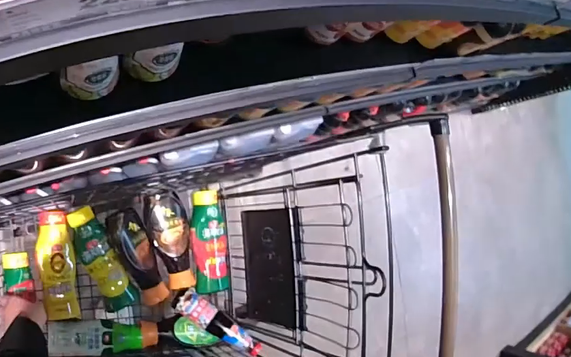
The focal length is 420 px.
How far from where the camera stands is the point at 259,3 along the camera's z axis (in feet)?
0.738

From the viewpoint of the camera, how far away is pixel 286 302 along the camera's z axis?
753 mm

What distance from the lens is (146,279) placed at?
2.641 feet

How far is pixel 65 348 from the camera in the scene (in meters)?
0.693

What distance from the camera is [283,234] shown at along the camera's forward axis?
0.751 m

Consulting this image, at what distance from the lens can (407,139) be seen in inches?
62.59

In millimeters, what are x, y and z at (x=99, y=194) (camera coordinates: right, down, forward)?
(-374, 31, 788)

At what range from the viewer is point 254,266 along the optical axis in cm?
81.0

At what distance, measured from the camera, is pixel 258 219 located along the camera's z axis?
80.3cm

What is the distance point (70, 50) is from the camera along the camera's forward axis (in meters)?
0.185
